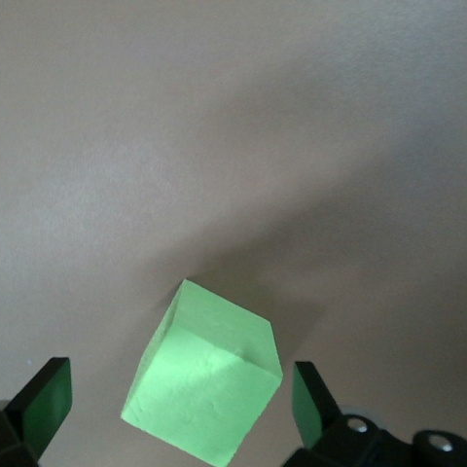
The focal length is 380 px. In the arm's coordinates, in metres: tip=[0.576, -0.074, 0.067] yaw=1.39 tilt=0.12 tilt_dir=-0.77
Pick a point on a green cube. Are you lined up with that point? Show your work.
Green cube: at (200, 384)
Going straight down, the gripper lands at: (186, 363)
Gap right in the image: about 0.007 m
Gap up in the image: about -0.010 m
Image right, in the arm's axes = (cos(yaw), sin(yaw)) = (cos(1.39), sin(1.39)) = (0.180, 0.984)
Image up, in the arm's axes = (-sin(yaw), cos(yaw)) = (-0.984, 0.180)
Move = gap right * image right + gap up * image up = 0.007 * (0.180, 0.984) + (-0.010) * (-0.984, 0.180) = (0.011, 0.005) m
New position = tip + move = (0.576, -0.074) + (0.011, 0.005) = (0.587, -0.069) m
Length of the move = sqrt(0.011^2 + 0.005^2) = 0.012 m
Lined up (within 0.02 m)? 0.012 < 0.02, so yes
